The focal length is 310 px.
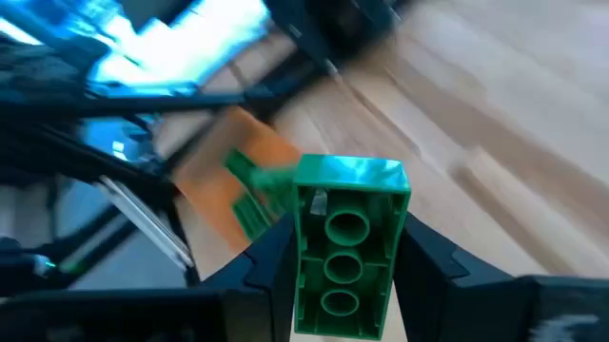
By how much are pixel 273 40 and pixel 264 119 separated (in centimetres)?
16.3

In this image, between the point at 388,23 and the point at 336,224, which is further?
the point at 388,23

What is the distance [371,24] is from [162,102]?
0.287 meters

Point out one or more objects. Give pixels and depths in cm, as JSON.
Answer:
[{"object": "orange tray", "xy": [215, 190], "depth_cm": 41.2}]

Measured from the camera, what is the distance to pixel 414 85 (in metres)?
0.382

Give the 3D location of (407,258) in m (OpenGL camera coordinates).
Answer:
(0.023, -0.021, -0.072)

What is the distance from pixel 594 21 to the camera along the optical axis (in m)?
0.325

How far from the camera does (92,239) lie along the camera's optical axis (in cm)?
49.4

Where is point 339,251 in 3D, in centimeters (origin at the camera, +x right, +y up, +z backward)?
(0.8, -2.3, -8.8)

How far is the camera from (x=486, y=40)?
0.366 meters

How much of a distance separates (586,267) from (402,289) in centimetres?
27.2

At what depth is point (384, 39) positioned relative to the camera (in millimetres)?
429

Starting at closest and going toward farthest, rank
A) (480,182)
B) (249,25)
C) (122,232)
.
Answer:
(480,182), (122,232), (249,25)

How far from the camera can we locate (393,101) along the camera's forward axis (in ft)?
1.264

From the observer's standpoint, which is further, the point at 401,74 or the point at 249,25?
the point at 249,25

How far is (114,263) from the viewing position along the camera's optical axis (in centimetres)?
47.0

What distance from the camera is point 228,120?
40.8cm

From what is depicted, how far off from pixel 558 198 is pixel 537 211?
0.021 metres
